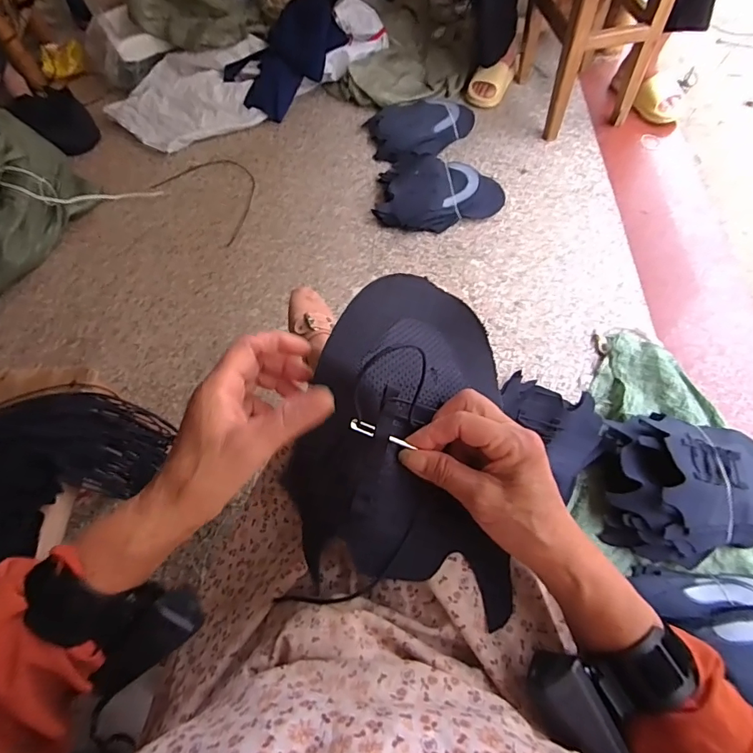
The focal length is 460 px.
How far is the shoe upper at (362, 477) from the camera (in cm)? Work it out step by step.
Opposite edges: (295, 292), (497, 629)
Actual size ≈ 29.0 cm
Size in pixels = √((497 - 295)² + (629 - 292)²) = 393 px
Depth = focal length × actual size / size in pixels = 460 × 29.0 / 393 = 33.9 cm
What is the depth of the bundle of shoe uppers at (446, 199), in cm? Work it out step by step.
Opposite edges: (378, 181), (503, 206)
Actual size ≈ 32.7 cm
Size in pixels = √((503 - 378)² + (206 - 181)²) = 127 px
Depth = focal length × actual size / size in pixels = 460 × 32.7 / 127 = 118.4 cm
